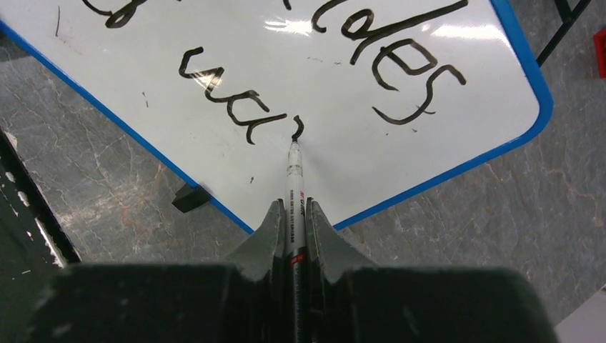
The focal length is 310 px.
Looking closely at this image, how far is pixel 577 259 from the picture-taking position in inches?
19.43

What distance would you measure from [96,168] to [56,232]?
5.4 centimetres

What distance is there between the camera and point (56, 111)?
0.691 ft

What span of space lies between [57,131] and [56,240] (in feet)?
0.261

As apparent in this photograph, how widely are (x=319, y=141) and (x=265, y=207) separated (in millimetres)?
72

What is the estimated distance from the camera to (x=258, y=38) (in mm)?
157

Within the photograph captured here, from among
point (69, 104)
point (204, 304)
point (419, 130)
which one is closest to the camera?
point (204, 304)

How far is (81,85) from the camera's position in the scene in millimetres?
190

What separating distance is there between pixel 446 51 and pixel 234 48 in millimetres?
105

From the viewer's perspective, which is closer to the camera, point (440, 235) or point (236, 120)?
point (236, 120)

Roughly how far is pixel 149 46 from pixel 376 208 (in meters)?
0.170

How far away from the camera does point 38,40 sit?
17.7 centimetres

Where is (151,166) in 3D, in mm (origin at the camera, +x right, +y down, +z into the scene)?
(-116, -4, 238)

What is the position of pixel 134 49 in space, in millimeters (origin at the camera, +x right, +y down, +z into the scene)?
(-93, -69, 172)

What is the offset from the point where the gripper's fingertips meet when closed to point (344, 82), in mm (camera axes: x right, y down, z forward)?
(24, -64, 14)

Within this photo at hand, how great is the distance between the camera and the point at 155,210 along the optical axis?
0.803ft

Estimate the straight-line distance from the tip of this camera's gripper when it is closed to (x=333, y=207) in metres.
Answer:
0.073

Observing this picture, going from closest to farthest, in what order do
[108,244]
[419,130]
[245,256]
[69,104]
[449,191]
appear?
1. [245,256]
2. [419,130]
3. [69,104]
4. [108,244]
5. [449,191]

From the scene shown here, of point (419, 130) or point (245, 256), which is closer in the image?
point (245, 256)

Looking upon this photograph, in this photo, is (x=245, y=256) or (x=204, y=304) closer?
(x=204, y=304)

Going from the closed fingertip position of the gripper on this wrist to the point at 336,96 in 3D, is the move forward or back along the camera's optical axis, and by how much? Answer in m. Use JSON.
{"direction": "forward", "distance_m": 0.019}

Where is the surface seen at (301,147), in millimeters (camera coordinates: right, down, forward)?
(0, -16, 193)

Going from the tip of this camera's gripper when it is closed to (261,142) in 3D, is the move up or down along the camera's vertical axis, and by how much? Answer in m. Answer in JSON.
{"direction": "up", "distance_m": 0.036}

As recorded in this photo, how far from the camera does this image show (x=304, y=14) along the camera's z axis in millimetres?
147

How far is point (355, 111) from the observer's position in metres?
0.172

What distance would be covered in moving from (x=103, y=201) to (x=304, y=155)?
0.158 metres

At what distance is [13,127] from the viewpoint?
204 mm
